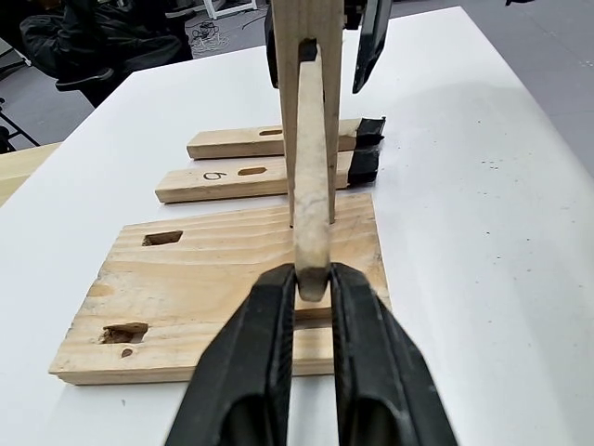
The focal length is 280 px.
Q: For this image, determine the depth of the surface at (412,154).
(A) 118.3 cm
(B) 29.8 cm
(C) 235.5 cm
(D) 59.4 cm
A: B
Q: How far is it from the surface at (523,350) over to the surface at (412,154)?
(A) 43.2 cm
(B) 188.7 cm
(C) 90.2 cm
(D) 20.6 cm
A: D
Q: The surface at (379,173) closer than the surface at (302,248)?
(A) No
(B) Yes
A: A
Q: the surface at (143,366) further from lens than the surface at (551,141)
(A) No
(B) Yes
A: A
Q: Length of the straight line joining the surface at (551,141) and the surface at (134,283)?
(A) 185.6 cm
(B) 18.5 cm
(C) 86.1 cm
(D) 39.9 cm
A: D
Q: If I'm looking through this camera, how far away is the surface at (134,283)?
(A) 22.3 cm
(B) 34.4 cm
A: A
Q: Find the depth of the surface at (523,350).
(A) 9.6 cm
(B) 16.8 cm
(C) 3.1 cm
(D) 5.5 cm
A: B
